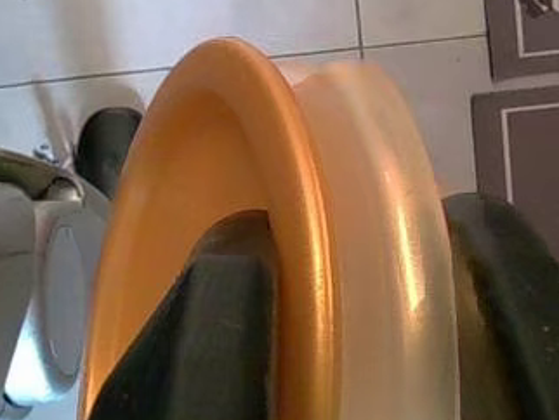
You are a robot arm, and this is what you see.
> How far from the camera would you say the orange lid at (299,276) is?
roughly 0.08 m
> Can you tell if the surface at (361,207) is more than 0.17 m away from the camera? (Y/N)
N
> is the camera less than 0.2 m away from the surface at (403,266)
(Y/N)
Y
